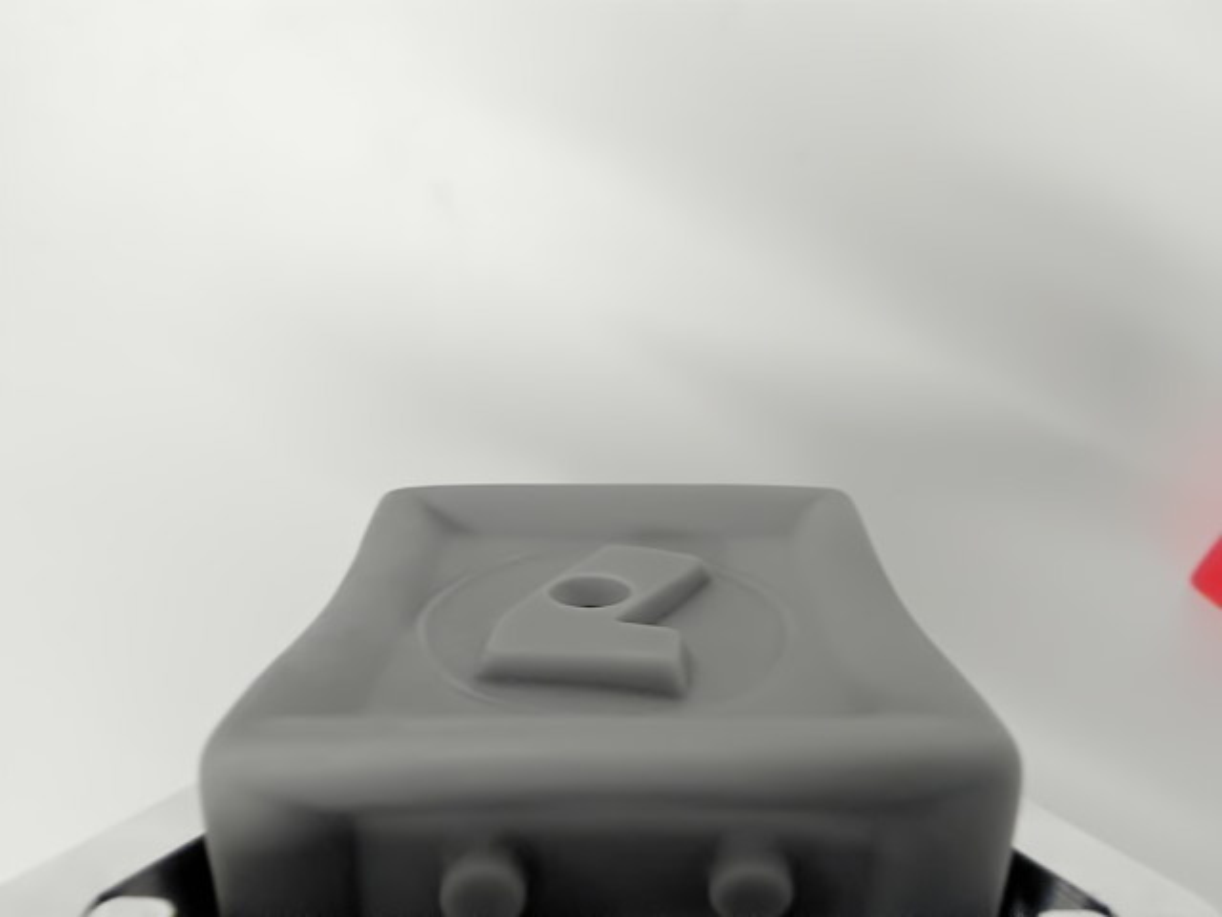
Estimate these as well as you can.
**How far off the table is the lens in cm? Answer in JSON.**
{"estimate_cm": 23.2}

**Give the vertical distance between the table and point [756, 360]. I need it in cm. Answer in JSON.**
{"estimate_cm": 0.0}

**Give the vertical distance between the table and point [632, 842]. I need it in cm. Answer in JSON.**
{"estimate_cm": 16.9}

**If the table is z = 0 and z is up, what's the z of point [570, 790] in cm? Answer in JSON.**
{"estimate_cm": 16.9}

